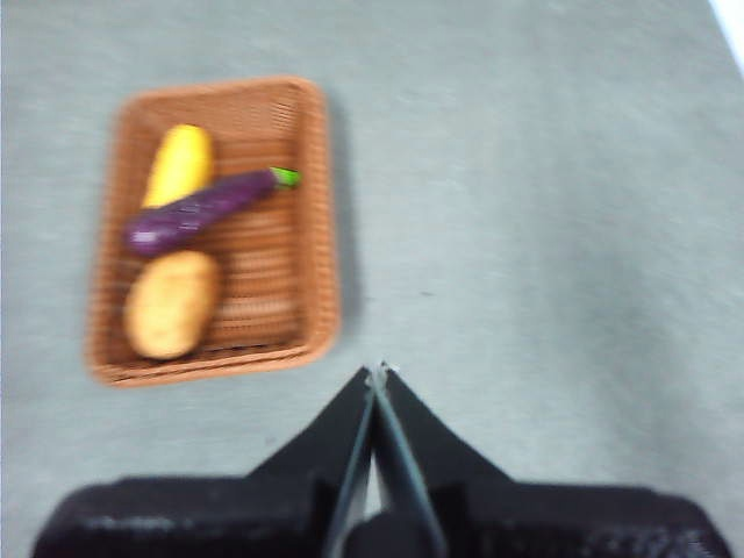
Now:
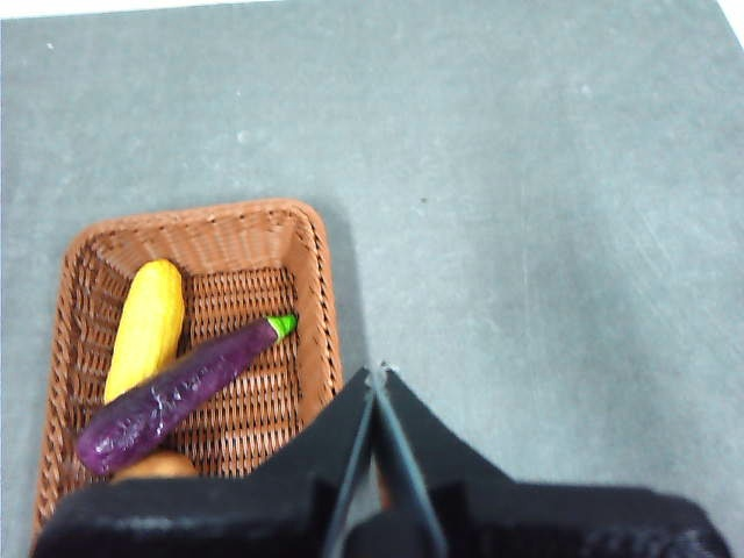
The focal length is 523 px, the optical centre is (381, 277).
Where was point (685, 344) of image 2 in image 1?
[619, 208]
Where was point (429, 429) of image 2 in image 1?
on the gripper
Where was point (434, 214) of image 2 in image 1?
[416, 104]
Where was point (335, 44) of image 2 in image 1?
out of view
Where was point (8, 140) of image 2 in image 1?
[68, 41]
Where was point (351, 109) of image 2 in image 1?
[352, 21]
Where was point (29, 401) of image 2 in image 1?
[86, 232]
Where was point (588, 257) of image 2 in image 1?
[544, 140]
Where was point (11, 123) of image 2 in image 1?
[70, 29]
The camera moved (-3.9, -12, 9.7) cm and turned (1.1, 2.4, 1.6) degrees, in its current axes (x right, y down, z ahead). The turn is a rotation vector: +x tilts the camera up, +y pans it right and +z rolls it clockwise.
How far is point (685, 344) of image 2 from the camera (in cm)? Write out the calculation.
Same point in image 1: (619, 208)
Lens distortion: small
Corrected for the turn = (619, 208) rotated by (-1.1, -2.4, -1.6) degrees = (591, 213)
Shift in y = 213 − 344 = -131 px
Pixels from centre = 213 − 277 = -64 px
Depth = (focal length × move down − pixels from centre × move ahead) / shift = (523 × (-12) − (-64) × 9.7) / (-131) = (-6276 − (-620.8)) / (-131) = -5655.2 / (-131) = 43.2 cm
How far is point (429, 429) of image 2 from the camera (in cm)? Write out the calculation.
Same point in image 1: it moves with the camera, so can't triangulate
Depth by eye ≈ 9.5 cm
